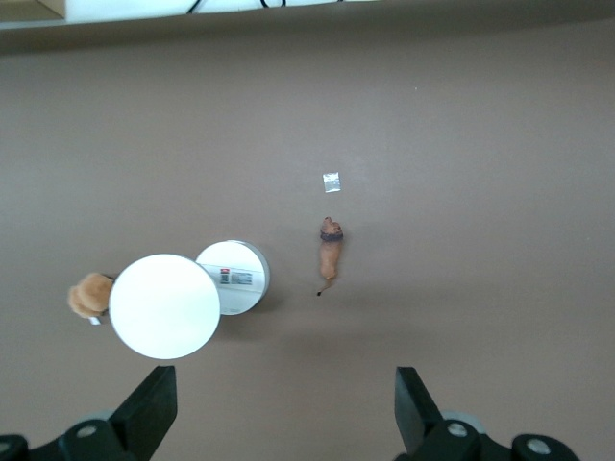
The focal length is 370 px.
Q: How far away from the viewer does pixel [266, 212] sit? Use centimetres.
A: 61.0 cm.
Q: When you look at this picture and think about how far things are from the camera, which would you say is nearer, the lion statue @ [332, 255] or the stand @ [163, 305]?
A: The stand.
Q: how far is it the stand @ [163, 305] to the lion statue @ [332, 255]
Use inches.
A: roughly 9.7 in
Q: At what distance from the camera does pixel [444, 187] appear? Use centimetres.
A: 58.1 cm.
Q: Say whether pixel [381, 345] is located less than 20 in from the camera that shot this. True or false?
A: False
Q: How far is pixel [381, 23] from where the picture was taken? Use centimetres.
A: 57.8 cm.
